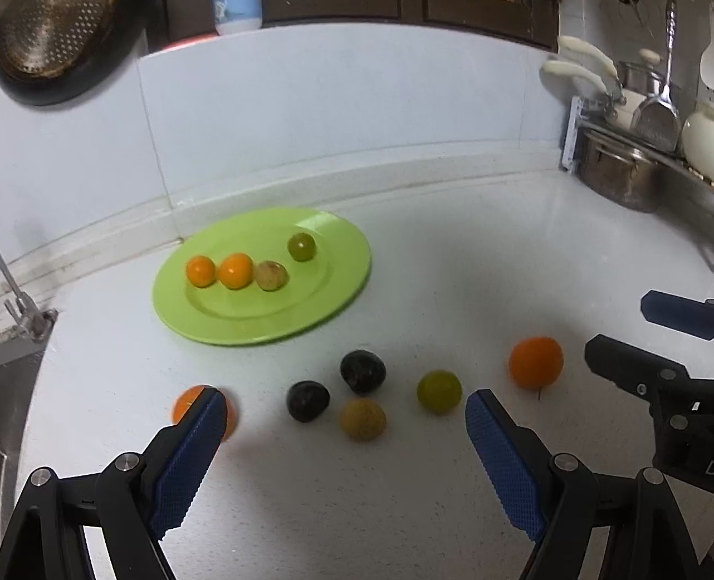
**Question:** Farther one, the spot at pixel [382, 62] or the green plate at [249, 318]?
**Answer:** The spot at pixel [382, 62]

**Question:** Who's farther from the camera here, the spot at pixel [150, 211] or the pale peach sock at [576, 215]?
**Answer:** Not in view

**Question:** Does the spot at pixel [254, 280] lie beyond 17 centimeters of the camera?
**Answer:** Yes

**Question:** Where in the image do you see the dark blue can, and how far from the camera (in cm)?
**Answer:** Not in this picture

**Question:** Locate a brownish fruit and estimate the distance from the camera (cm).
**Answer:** [270, 276], 29.2 centimeters

